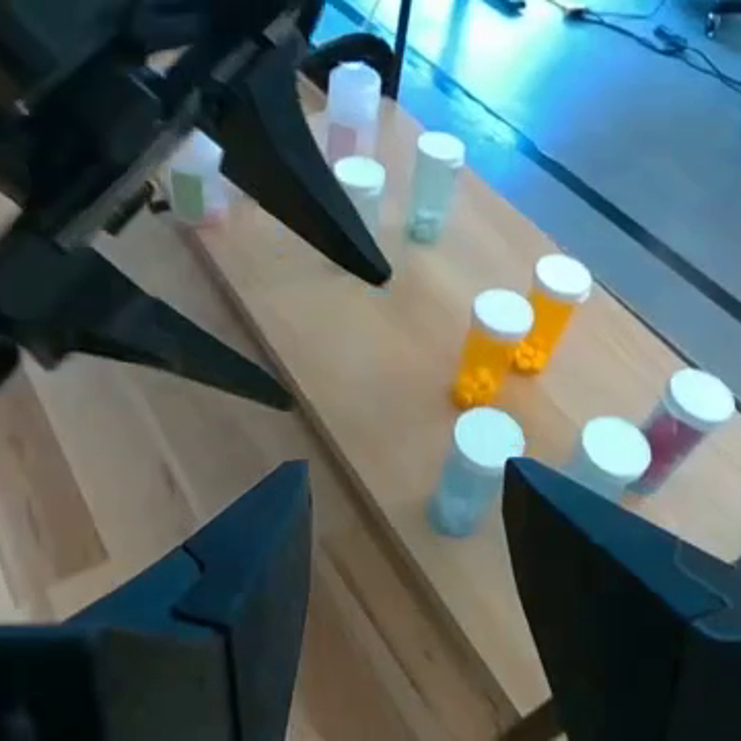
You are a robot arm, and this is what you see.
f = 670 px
If this photo were printed and then turned round through a full circle, which side would the cap at (490,435) be on, right or left?
Answer: right
If you slide a card upward over the picture from the bottom, which of the cap at (490,435) or the orange medicine bottle at (503,315) disappears later?
Answer: the orange medicine bottle
